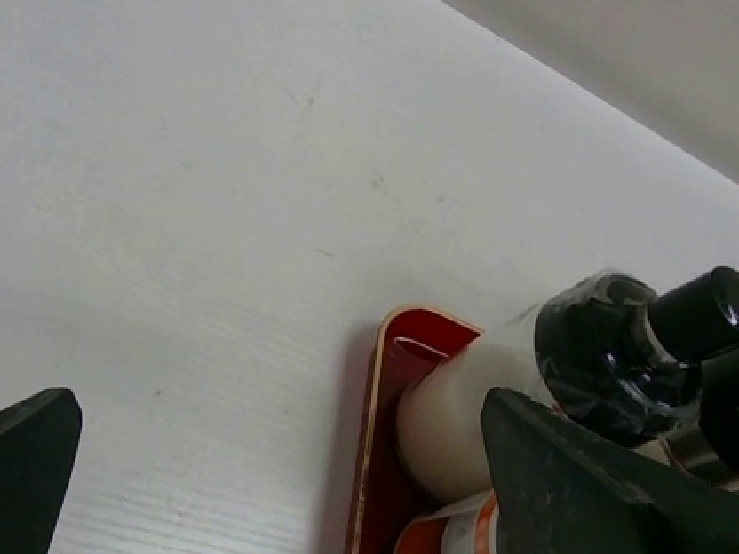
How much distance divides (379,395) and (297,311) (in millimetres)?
53

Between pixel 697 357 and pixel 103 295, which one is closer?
pixel 697 357

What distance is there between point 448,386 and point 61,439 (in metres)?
0.18

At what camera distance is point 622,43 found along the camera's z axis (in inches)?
23.03

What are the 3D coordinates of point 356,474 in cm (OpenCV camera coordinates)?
(-0.6, 8.1, 28.0)

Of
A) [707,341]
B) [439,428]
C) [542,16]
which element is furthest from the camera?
[542,16]

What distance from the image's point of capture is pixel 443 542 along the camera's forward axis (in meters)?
0.24

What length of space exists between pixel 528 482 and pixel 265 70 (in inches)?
12.43

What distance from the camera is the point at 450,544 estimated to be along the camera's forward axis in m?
0.24

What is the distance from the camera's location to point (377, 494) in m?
0.28

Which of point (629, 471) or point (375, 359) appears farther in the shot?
point (375, 359)

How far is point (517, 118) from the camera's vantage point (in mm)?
504

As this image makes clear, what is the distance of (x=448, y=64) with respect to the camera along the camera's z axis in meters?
0.49

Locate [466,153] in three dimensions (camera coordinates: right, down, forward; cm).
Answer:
(6.0, -7.7, 44.9)

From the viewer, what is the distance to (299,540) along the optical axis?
25.9 centimetres

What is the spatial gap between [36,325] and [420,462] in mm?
163

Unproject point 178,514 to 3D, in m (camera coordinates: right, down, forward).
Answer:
(-0.069, 0.086, 0.239)

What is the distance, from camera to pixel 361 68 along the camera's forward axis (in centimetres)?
43.4

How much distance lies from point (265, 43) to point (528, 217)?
0.19 metres

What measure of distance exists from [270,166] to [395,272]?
0.08m

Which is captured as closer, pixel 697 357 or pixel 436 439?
pixel 697 357

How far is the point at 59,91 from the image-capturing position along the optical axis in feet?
1.00

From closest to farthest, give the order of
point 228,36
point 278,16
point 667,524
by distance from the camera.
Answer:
point 667,524
point 228,36
point 278,16
